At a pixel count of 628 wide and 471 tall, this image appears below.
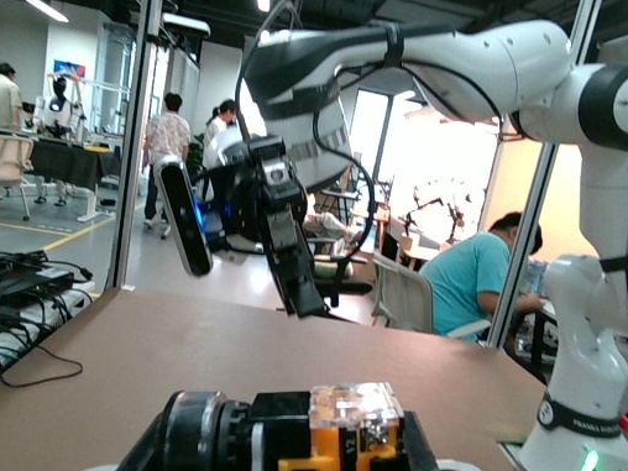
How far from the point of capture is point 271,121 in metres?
0.51

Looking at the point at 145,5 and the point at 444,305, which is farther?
the point at 444,305

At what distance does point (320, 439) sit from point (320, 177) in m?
0.43

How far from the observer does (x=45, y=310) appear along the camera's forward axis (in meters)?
1.15

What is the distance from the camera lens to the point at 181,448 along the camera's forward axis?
124 mm

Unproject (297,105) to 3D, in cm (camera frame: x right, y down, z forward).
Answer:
(-1.7, -13.6, 50.7)

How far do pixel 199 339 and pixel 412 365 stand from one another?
56.1 cm

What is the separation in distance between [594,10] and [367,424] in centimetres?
166.6

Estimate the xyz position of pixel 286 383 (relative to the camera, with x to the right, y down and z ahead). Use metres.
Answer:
(-0.060, 0.322, 1.027)

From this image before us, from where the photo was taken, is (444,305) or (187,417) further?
(444,305)

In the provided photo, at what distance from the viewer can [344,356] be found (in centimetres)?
124.1

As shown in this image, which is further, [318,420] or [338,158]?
[338,158]

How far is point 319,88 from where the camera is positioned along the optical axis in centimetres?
50.5

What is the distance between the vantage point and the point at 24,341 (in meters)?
0.99

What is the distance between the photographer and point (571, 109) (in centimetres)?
63.7

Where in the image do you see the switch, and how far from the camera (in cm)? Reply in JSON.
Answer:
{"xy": [314, 455], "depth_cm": 12.1}

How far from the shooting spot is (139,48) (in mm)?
1265

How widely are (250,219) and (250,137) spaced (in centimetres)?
7.9
